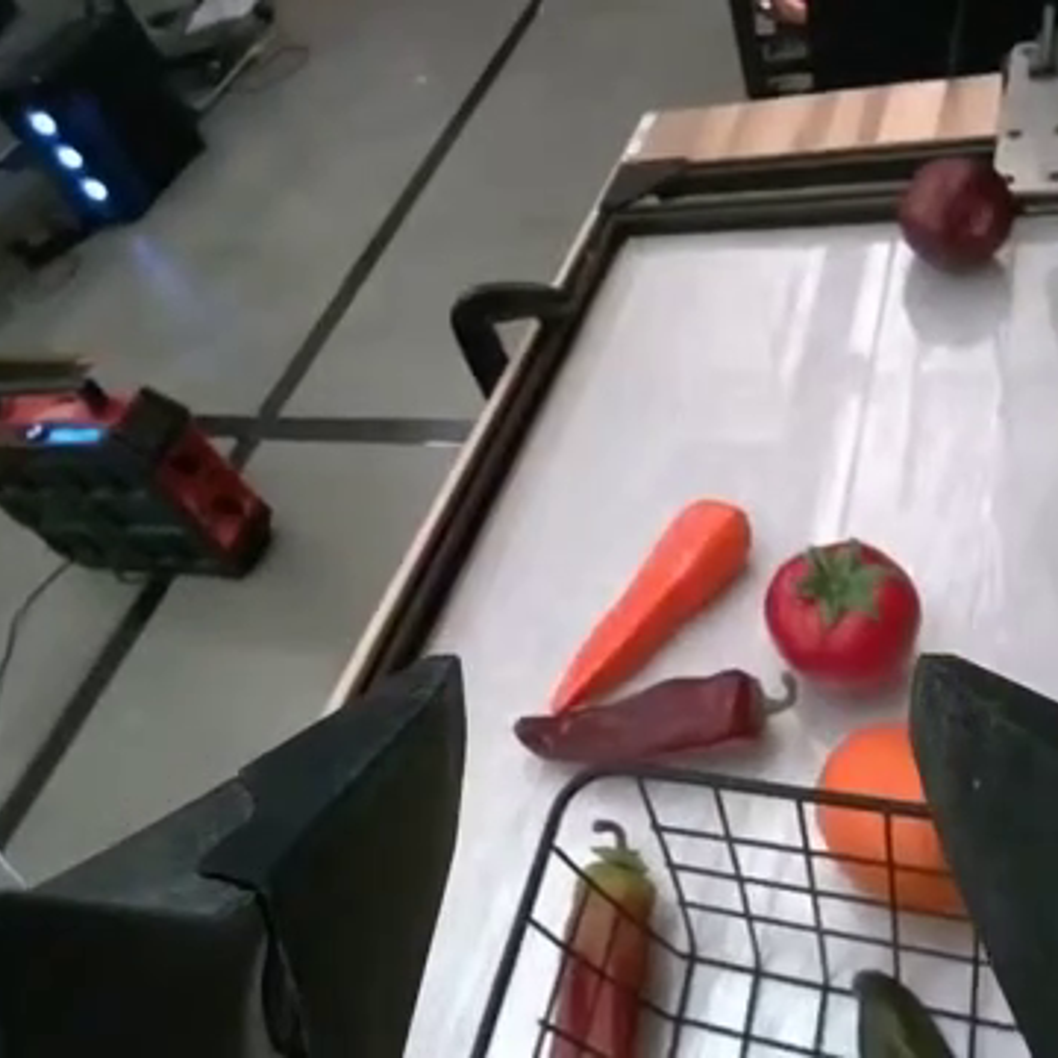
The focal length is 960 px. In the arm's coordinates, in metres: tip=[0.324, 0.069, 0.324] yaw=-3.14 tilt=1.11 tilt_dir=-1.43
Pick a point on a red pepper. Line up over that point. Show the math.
Red pepper: at (686, 715)
Where the gripper would land: below the picture
Gap right in the picture: about -0.052 m
Gap up in the picture: about 0.179 m
Picture right, in the arm's axes = (cos(yaw), sin(yaw)) = (cos(-3.14), sin(-3.14)) = (-1.000, -0.002)
Picture up, in the arm's axes = (-sin(yaw), cos(yaw)) = (0.002, -1.000)
Move = gap right * picture right + gap up * picture up = -0.052 * (-1.000, -0.002) + 0.179 * (0.002, -1.000) = (0.052, -0.179) m
Goal = tip + move = (0.324, 0.069) + (0.052, -0.179) = (0.376, -0.110) m
Distance to move = sqrt(0.052^2 + (-0.179)^2) = 0.186 m
Lined up already (within 0.02 m)? 0.186 >= 0.02, so no
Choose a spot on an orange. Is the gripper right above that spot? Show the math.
Orange: at (868, 768)
Where the gripper would land: below the picture
Gap right in the picture: about 0.024 m
Gap up in the picture: about 0.124 m
Picture right, in the arm's axes = (cos(yaw), sin(yaw)) = (cos(-3.14), sin(-3.14)) = (-1.000, -0.002)
Picture up, in the arm's axes = (-sin(yaw), cos(yaw)) = (0.002, -1.000)
Move = gap right * picture right + gap up * picture up = 0.024 * (-1.000, -0.002) + 0.124 * (0.002, -1.000) = (-0.024, -0.124) m
Goal = tip + move = (0.324, 0.069) + (-0.024, -0.124) = (0.300, -0.055) m
Distance to move = sqrt((-0.024)^2 + (-0.124)^2) = 0.126 m
Lined up (within 0.02 m)? 0.126 >= 0.02, so no
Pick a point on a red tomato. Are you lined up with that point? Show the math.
Red tomato: at (841, 606)
Where the gripper would land: below the picture
Gap right in the picture: about 0.027 m
Gap up in the picture: about 0.205 m
Picture right, in the arm's axes = (cos(yaw), sin(yaw)) = (cos(-3.14), sin(-3.14)) = (-1.000, -0.002)
Picture up, in the arm's axes = (-sin(yaw), cos(yaw)) = (0.002, -1.000)
Move = gap right * picture right + gap up * picture up = 0.027 * (-1.000, -0.002) + 0.205 * (0.002, -1.000) = (-0.027, -0.205) m
Goal = tip + move = (0.324, 0.069) + (-0.027, -0.205) = (0.297, -0.136) m
Distance to move = sqrt((-0.027)^2 + (-0.205)^2) = 0.207 m
Lined up (within 0.02 m)? 0.207 >= 0.02, so no
